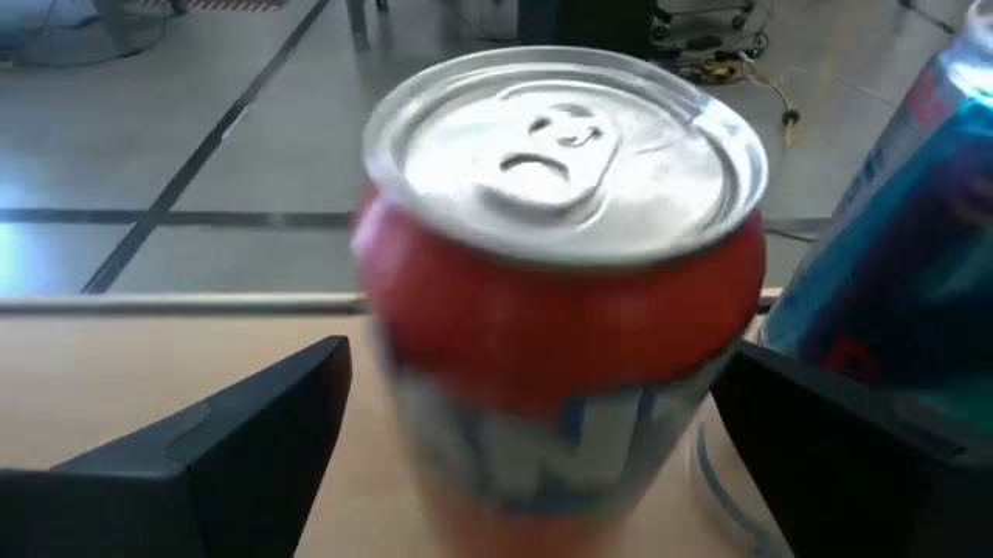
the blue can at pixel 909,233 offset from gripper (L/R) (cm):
5.5 right
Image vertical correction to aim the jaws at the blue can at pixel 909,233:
up
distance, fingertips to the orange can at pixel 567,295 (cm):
5.2
